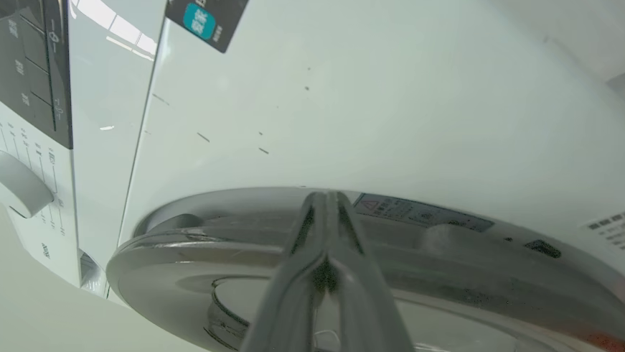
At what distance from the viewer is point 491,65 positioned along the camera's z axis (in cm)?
12.1

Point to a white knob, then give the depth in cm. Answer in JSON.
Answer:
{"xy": [14, 182], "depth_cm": 25.9}

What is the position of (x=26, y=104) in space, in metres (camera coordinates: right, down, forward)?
(-0.160, -0.040, 0.197)

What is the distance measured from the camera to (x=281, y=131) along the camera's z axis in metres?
0.16

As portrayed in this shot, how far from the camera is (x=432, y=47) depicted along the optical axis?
120 mm

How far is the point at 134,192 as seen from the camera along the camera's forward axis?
0.765ft

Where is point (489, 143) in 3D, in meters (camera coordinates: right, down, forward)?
(0.074, -0.014, 0.146)

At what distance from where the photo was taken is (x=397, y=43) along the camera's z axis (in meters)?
0.12

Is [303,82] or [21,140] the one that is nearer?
[303,82]

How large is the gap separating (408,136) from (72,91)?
0.541 ft

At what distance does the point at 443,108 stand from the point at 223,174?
120 mm

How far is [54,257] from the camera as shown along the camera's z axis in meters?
0.37

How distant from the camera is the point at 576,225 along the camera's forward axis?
168 mm

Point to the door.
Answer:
(440, 301)

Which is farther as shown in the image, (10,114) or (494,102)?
(10,114)

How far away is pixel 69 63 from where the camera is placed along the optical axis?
0.539 ft

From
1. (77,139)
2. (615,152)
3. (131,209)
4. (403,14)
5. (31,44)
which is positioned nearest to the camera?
(403,14)

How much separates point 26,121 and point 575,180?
0.958 ft

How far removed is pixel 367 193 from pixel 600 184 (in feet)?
0.34
